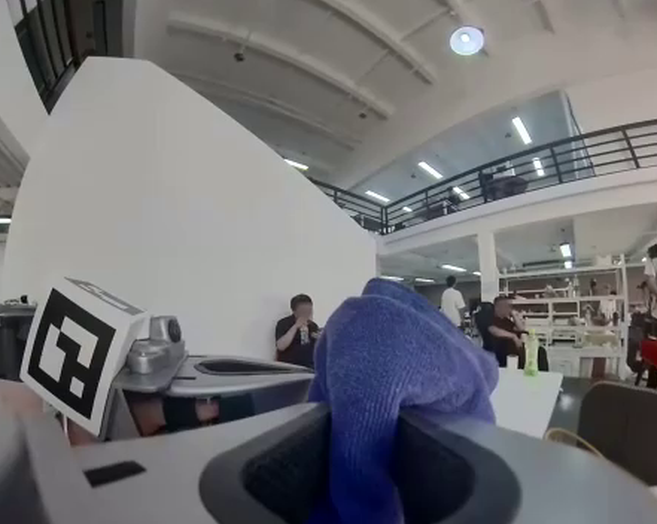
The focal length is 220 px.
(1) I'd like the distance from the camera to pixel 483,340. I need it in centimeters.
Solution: Roughly 226.2 cm.
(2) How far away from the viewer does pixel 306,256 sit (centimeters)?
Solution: Roughly 242.1 cm.
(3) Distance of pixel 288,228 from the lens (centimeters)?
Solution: Roughly 236.0 cm.
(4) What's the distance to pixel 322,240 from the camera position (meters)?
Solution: Roughly 2.579 m.
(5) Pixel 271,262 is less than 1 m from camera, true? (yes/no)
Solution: No.
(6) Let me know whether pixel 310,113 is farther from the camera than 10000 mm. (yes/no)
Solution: No.
